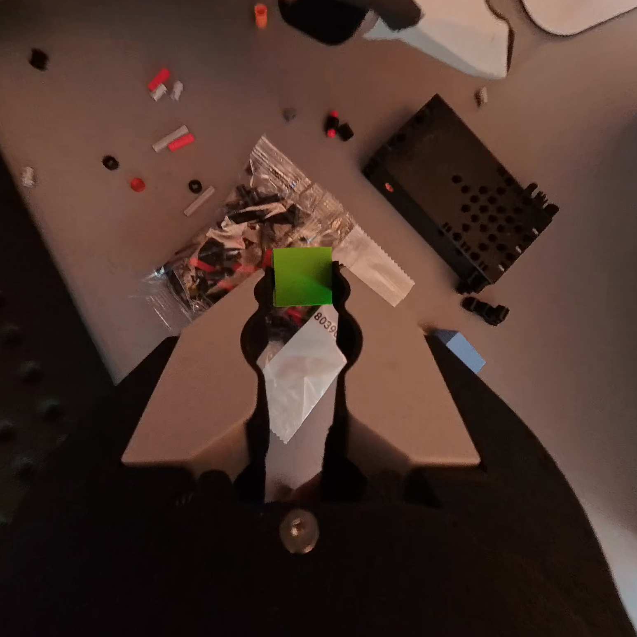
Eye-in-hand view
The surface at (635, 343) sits 24.6cm from the camera.
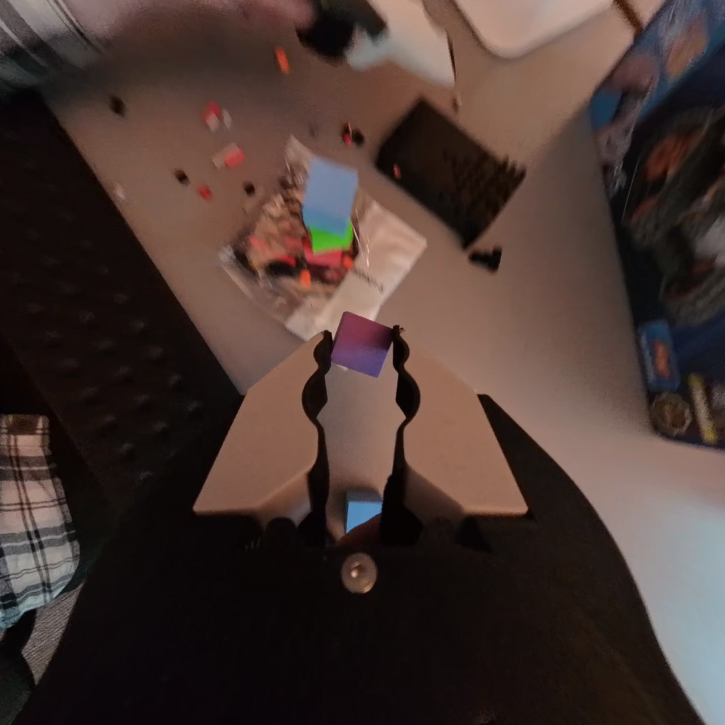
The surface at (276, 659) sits 4.1cm from the camera.
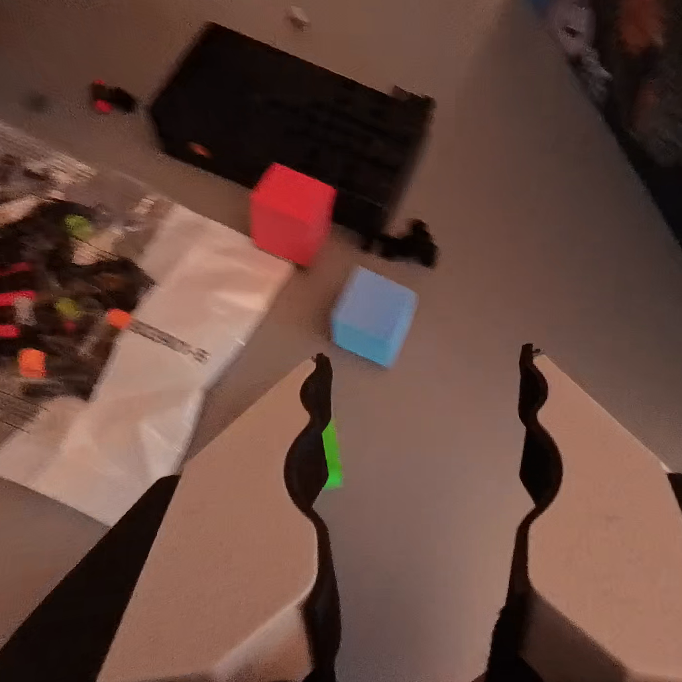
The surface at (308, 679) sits 17.4cm from the camera.
